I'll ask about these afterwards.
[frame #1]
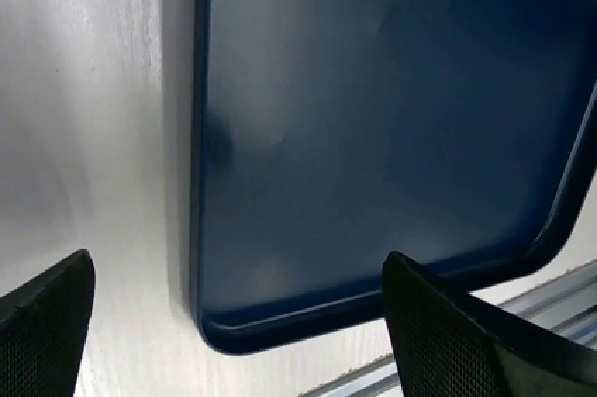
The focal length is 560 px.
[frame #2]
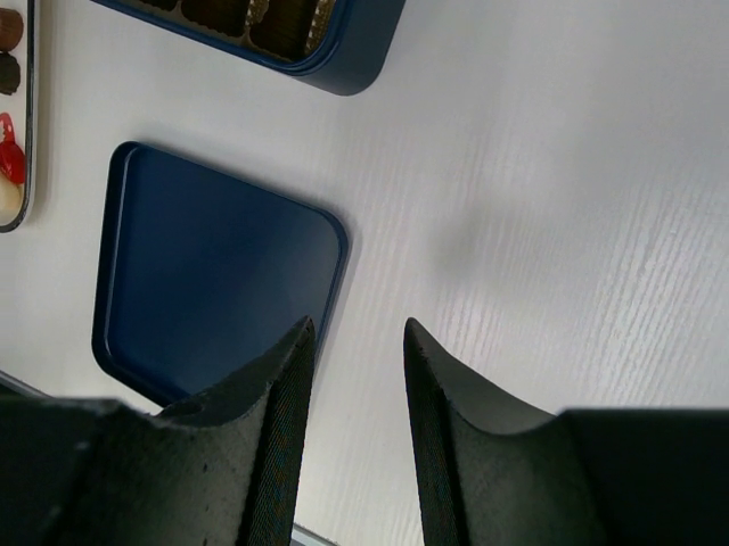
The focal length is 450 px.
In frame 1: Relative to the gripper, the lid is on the right.
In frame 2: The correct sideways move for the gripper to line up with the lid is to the left.
